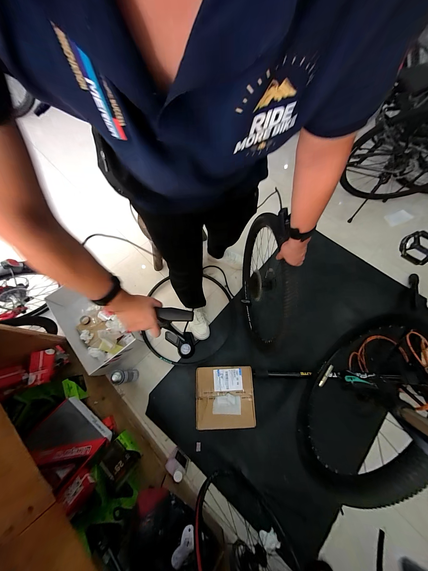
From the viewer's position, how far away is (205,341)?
1.220m

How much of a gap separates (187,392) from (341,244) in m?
1.529

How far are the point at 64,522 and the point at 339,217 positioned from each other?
2020mm

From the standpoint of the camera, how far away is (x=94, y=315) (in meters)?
1.195

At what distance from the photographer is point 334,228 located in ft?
5.231

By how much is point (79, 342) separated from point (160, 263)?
63.4cm

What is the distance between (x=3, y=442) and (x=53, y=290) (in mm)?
892

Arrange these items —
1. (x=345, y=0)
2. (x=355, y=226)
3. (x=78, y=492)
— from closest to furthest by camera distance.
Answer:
(x=345, y=0)
(x=78, y=492)
(x=355, y=226)

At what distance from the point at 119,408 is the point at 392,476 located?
3.460 feet

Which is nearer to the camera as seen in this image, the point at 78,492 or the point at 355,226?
the point at 78,492

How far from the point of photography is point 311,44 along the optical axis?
0.164m

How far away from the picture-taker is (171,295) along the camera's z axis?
139.7cm

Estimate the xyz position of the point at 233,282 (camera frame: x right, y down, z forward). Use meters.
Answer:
(0.128, -0.017, 1.341)

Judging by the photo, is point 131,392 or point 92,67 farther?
point 131,392

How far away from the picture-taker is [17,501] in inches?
15.38

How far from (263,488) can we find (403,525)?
0.695 meters

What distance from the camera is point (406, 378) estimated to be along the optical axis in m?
1.055

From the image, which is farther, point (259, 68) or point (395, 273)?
point (395, 273)

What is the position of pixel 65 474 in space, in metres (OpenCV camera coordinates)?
(-0.556, 0.707, 0.757)

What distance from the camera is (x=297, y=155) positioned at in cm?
36.1

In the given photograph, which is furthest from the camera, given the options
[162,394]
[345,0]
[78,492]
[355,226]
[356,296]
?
[355,226]

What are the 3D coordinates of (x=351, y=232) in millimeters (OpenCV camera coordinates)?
(1072, -411, 1581)

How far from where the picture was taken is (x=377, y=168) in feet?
4.768
